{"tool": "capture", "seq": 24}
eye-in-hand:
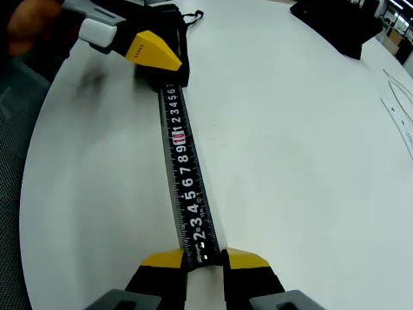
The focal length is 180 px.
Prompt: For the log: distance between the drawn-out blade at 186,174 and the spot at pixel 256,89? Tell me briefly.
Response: About 129 millimeters, straight-line.

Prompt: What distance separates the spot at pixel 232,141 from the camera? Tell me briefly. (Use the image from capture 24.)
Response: 164 millimeters.

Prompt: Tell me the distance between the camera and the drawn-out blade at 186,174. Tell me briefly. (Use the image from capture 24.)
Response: The camera is 135 millimeters from the drawn-out blade at 186,174.

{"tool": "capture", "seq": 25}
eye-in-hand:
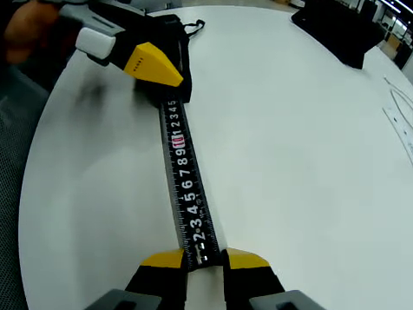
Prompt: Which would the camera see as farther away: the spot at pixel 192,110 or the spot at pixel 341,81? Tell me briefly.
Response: The spot at pixel 341,81 is the farther one.

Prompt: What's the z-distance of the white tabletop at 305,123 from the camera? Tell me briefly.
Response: Looks like 182 millimeters.

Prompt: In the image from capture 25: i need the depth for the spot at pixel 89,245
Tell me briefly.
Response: It's about 118 millimeters away.

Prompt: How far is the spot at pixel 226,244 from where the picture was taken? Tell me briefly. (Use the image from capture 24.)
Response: I'd estimate 124 millimeters.

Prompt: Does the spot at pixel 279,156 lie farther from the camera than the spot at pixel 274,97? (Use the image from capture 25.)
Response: no

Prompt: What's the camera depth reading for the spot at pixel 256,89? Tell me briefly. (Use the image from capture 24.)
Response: Looks like 195 millimeters.

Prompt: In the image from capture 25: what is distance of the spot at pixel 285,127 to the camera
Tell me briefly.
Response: The spot at pixel 285,127 sits about 178 millimeters away.

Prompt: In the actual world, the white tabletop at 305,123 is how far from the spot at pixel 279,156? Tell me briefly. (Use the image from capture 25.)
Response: Approximately 61 millimeters.

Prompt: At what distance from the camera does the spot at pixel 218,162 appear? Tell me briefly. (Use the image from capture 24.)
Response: 154 millimeters from the camera.

